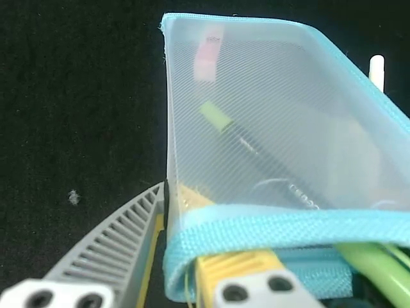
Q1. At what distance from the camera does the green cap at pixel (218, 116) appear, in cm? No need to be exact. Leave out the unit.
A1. 20

